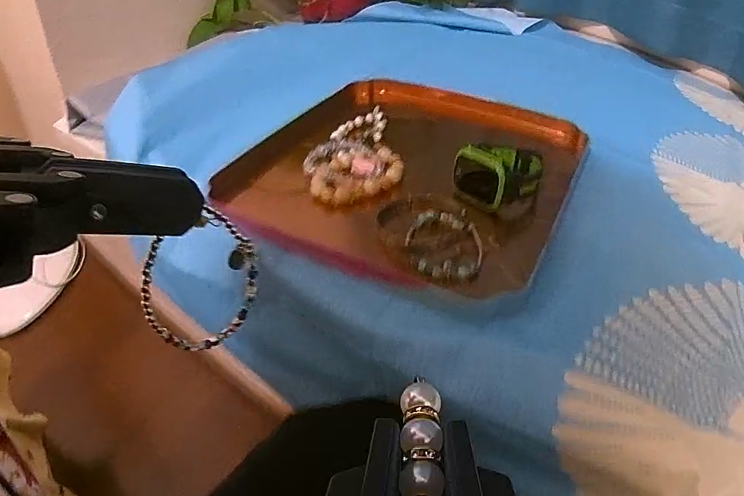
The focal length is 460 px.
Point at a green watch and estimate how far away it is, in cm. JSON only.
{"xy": [492, 176], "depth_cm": 29.8}
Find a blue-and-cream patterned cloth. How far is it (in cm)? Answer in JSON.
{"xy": [696, 378], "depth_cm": 23.2}
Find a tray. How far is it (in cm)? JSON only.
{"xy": [259, 189], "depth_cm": 34.1}
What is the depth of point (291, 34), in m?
0.487
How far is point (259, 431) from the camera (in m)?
0.758
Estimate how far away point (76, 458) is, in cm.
68.5
